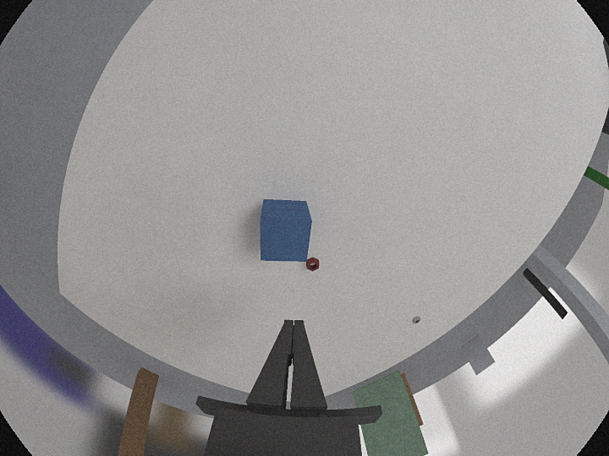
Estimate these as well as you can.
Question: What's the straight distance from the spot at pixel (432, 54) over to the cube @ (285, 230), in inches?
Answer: That's roughly 8.4 inches.

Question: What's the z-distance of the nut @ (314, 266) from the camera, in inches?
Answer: Maybe 9.3 inches.

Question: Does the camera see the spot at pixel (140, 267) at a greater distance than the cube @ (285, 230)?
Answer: yes

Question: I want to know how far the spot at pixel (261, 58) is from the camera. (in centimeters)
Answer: Maybe 13.3 centimeters.

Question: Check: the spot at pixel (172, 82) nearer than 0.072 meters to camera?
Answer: no

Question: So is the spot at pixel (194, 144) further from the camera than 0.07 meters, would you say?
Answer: yes

